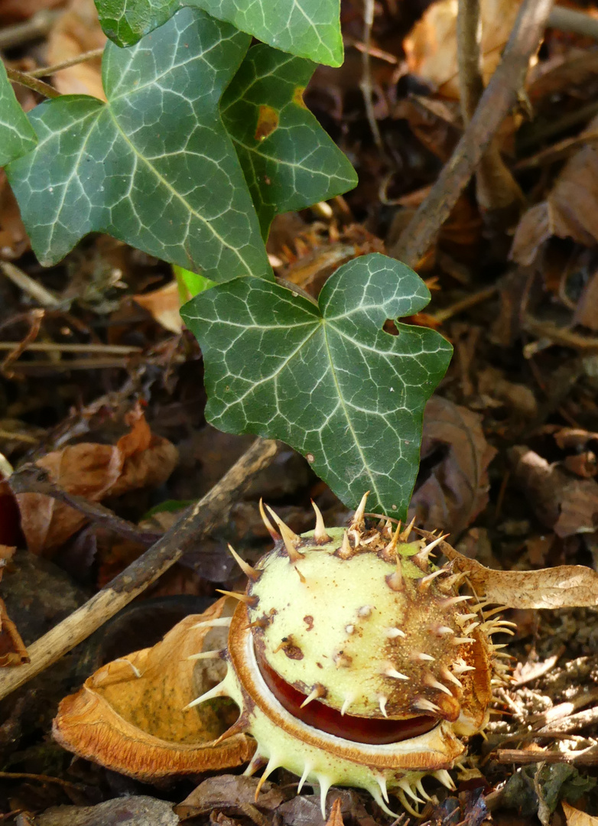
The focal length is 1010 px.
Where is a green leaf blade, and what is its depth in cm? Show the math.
Position in the image: (148, 157)
Endpoints: (54, 261), (218, 21)
Size in the image = √((218 − 54)² + (261 − 21)²) = 291 px
Physical size ≈ 5.3 cm
Depth = focal length × physical size ÷ size in the image = 1010 × 5.3 ÷ 291 = 18.4 cm
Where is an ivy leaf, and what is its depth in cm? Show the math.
Position in the image: (326, 372)
Endpoints: (202, 293), (420, 432)
Size in the image = √((420 − 202)² + (432 − 293)²) = 259 px
Physical size ≈ 4.7 cm
Depth = focal length × physical size ÷ size in the image = 1010 × 4.7 ÷ 259 = 18.3 cm
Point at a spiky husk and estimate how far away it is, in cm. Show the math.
Position in the image: (357, 661)
Endpoints: (265, 517), (449, 785)
Size in the image = √((449 − 265)² + (785 − 517)²) = 325 px
Physical size ≈ 5.2 cm
Depth = focal length × physical size ÷ size in the image = 1010 × 5.2 ÷ 325 = 16.2 cm
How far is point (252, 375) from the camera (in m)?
0.184
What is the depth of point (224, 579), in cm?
19.7
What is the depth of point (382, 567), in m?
0.160
